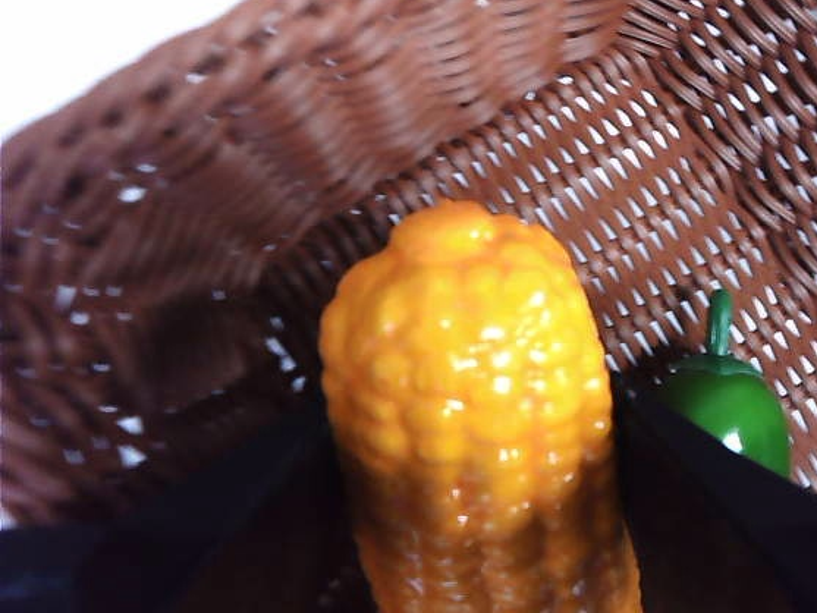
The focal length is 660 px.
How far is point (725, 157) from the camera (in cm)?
20.2
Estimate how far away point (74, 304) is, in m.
0.155
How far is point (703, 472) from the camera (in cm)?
9.1
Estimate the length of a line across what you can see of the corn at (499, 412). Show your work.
True size: about 4.7 cm
Endpoints: (335, 438), (612, 395)
Size in pixels = sqrt((612 - 335)^2 + (438 - 395)^2) = 280 px
